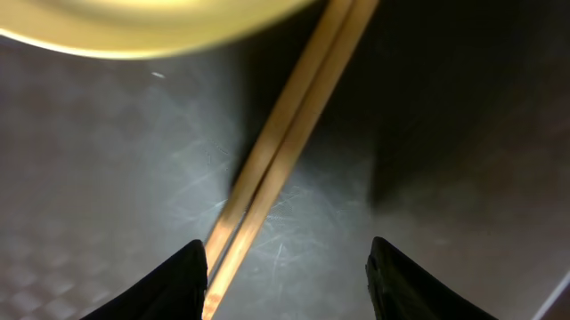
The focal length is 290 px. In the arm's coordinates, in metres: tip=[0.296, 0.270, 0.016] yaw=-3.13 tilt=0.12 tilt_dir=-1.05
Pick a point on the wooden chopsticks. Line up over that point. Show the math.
Wooden chopsticks: at (285, 141)
Going straight down, the gripper lands at: (285, 224)
Offset right in the image: about -0.001 m
Offset up in the image: about 0.036 m
Image right, in the arm's axes = (cos(yaw), sin(yaw)) = (cos(-3.13), sin(-3.13)) = (-1.000, -0.012)
Image up, in the arm's axes = (-sin(yaw), cos(yaw)) = (0.012, -1.000)
Move = offset right * image right + offset up * image up = -0.001 * (-1.000, -0.012) + 0.036 * (0.012, -1.000) = (0.001, -0.036) m
Target = tip + move = (0.296, 0.270) + (0.001, -0.036) = (0.297, 0.234) m
Distance to move = sqrt(0.001^2 + (-0.036)^2) = 0.036 m
Lined up before moving (within 0.02 m)? 0.036 >= 0.02, so no
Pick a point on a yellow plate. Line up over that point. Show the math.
Yellow plate: at (152, 21)
Going straight down, the gripper lands at: (285, 224)
Offset right in the image: about -0.043 m
Offset up in the image: about 0.076 m
Image right, in the arm's axes = (cos(yaw), sin(yaw)) = (cos(-3.13), sin(-3.13)) = (-1.000, -0.012)
Image up, in the arm's axes = (-sin(yaw), cos(yaw)) = (0.012, -1.000)
Move = offset right * image right + offset up * image up = -0.043 * (-1.000, -0.012) + 0.076 * (0.012, -1.000) = (0.044, -0.075) m
Target = tip + move = (0.296, 0.270) + (0.044, -0.075) = (0.340, 0.195) m
Distance to move = sqrt(0.044^2 + (-0.075)^2) = 0.087 m
Lined up before moving (within 0.02 m)? 0.087 >= 0.02, so no
